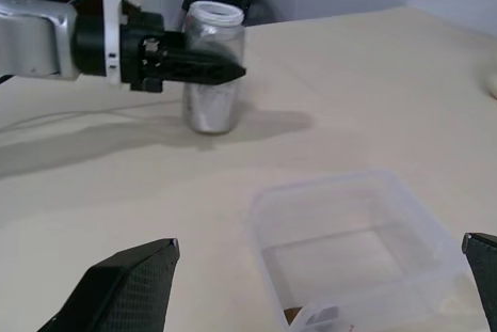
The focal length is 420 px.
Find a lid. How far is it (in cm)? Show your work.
Position in the image: (215, 13)
Edges: (191, 7), (242, 20)
Size in the image = √((242 − 191)² + (20 − 7)²) = 53 px
Real size ≈ 4.4 cm
Distance from the camera = focal length × real size ÷ size in the image = 420 × 4.4 ÷ 53 = 34.9 cm
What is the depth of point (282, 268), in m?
0.269
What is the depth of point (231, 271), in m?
0.266
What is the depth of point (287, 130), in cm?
41.8
